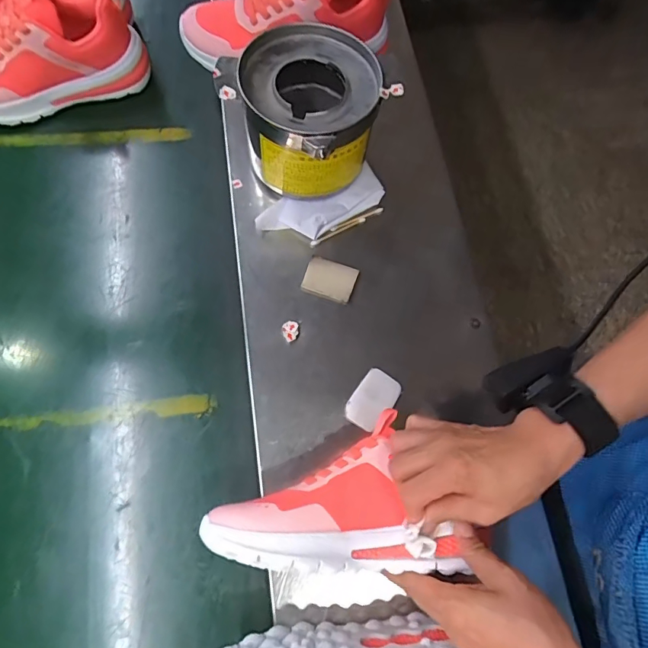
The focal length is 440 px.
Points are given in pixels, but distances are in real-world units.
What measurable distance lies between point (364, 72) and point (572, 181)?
1.226 meters

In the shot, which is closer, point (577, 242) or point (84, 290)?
point (84, 290)

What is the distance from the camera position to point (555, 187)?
140.3 cm

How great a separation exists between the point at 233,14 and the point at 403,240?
0.324 meters

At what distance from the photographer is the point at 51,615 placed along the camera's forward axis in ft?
1.280

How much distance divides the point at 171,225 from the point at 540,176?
1258 mm

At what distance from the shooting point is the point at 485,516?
1.044 feet

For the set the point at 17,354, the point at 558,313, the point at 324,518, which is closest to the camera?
the point at 324,518

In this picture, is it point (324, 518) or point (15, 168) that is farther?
point (15, 168)

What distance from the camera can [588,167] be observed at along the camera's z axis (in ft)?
4.576

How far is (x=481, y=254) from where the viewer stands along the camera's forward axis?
58.25 inches

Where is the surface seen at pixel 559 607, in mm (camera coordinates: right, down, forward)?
(230, 276, 431)

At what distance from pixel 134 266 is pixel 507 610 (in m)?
0.475

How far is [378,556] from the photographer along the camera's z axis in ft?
1.107

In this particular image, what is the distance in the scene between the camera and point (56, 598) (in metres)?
0.395

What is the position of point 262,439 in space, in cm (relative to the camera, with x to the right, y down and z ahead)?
(-5.9, 11.1, 42.7)

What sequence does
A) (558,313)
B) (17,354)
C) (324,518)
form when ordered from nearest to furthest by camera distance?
(324,518)
(17,354)
(558,313)

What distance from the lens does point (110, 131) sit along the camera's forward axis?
0.561 metres

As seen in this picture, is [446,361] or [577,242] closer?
[446,361]

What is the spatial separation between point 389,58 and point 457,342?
0.987 ft

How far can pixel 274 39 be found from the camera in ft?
1.491

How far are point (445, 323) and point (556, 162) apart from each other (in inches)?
46.27

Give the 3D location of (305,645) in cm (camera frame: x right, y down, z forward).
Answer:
(-1.4, 24.5, 33.7)
